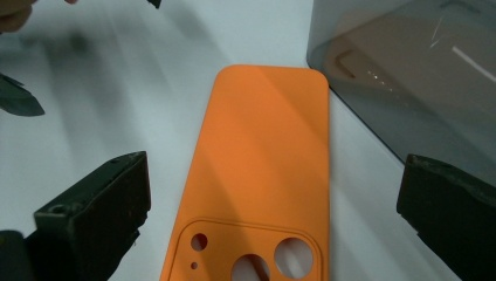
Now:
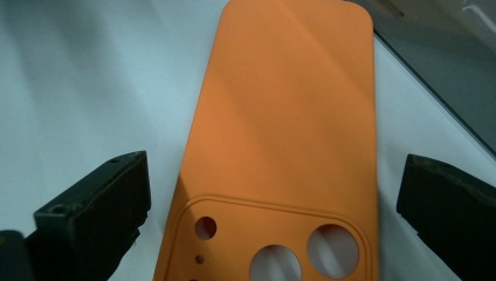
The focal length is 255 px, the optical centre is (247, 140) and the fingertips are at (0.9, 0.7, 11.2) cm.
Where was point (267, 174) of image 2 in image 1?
[246, 200]
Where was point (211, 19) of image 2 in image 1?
[207, 83]
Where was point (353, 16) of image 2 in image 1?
[313, 80]
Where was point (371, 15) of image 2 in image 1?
[327, 78]
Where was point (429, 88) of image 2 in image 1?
[375, 133]
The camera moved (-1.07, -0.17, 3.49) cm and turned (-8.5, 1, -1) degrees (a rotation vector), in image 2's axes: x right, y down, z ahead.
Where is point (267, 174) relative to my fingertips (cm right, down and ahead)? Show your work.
Same point in image 1: (246, 200)
Lens distortion: small
With the camera's turn undone = (246, 200) rotated by (8.5, -1, 1) degrees = (241, 161)
Shift in x = 241 − 267 = -26 px
Pixels from centre = 241 − 247 = -6 px
Depth = (focal length × move right − pixels from centre × move ahead) ÷ shift = (255 × (-1.07) − (-6) × 3.49) ÷ (-26) = (-272.85 − (-20.94)) ÷ (-26) = -251.91 ÷ (-26) = 9.7 cm
Right of the camera = (x − centre x) × depth ÷ focal length = (267 − 247) × 9.7 ÷ 255 = 0.8 cm
Down from the camera = (y − centre y) × depth ÷ focal length = (174 − 140) × 9.7 ÷ 255 = 1.3 cm
From the fingertips = (right, down, depth) − fingertips = (0.8, 1.3, 9.7) − (0.9, 0.7, 11.2) = (-0.1, 0.6, -1.5) cm
If I closed now, would that point be between the fingertips? yes
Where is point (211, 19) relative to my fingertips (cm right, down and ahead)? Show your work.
Same point in image 1: (207, 83)
Lens distortion: small
With the camera's turn undone = (207, 83) rotated by (8.5, -1, 1) degrees = (202, 41)
Shift in y = 41 − 19 = 22 px
Pixels from centre = 41 − 140 = -99 px
Depth = (focal length × move down − pixels from centre × move ahead) ÷ shift = (255 × (-0.17) − (-99) × 3.49) ÷ 22 = (-43.35 − (-345.51)) ÷ 22 = 302.16 ÷ 22 = 13.7 cm
Right of the camera = (x − centre x) × depth ÷ focal length = (211 − 247) × 13.7 ÷ 255 = -1.9 cm
Down from the camera = (y − centre y) × depth ÷ focal length = (19 − 140) × 13.7 ÷ 255 = -6.5 cm
From the fingertips = (right, down, depth) − fingertips = (-1.9, -6.5, 13.7) − (0.9, 0.7, 11.2) = (-2.8, -7.2, 2.5) cm
If I closed now, would that point be between the fingertips? no
